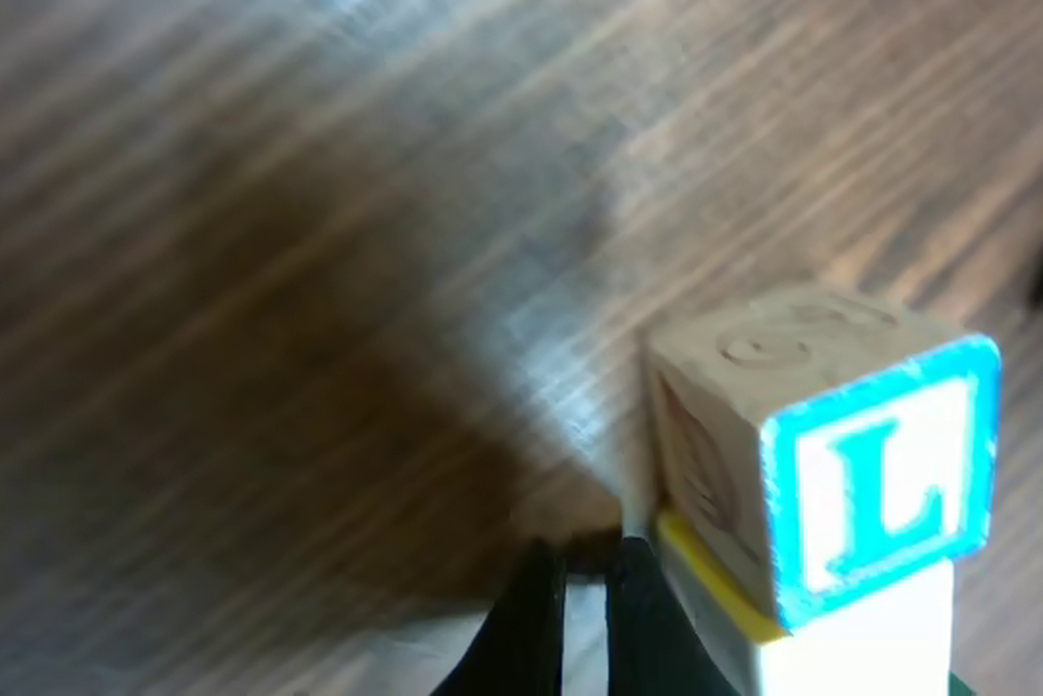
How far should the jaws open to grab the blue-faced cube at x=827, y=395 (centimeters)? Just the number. 4.3
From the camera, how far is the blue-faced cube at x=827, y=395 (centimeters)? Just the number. 6.2
